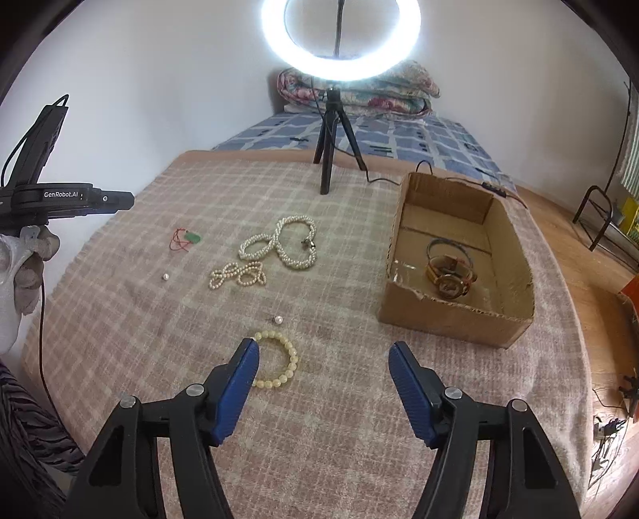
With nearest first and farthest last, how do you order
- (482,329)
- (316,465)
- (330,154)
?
(316,465) → (482,329) → (330,154)

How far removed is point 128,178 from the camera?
44.3 cm

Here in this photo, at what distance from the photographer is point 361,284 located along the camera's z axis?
0.927 ft

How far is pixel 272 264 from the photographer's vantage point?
307 mm

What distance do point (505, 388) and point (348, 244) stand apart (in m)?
0.268

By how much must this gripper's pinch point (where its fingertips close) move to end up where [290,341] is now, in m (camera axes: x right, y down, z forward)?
(-0.032, 0.027, 0.109)

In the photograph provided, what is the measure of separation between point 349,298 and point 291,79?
3.688 ft

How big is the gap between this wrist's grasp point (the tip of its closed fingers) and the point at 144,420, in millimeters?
96

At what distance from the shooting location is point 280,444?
0.172 metres

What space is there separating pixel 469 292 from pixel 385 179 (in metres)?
0.285

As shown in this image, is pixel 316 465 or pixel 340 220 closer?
pixel 316 465

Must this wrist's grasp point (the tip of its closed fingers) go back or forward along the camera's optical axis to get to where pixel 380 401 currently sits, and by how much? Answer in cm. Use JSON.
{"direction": "forward", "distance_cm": 6.7}

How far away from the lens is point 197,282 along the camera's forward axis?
291mm

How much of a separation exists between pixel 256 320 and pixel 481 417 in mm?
230

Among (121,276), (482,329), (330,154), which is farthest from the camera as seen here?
(330,154)

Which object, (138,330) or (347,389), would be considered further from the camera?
(138,330)

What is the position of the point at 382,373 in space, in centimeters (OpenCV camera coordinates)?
(5.7, 8.9, 21.4)

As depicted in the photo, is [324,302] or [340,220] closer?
[324,302]

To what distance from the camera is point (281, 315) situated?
0.848 feet

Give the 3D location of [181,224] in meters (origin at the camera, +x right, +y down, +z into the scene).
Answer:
(-0.248, -0.095, 0.376)

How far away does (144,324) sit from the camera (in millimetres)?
248

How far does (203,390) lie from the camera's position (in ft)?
0.233

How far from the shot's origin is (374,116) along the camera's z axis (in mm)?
944

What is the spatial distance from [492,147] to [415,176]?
146.6cm

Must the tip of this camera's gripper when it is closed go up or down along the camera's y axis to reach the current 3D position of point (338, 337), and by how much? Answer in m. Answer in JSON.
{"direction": "down", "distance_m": 0.023}

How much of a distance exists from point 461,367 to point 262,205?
1.236 feet

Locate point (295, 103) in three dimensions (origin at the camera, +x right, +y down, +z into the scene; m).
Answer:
(-0.127, -0.841, 0.970)
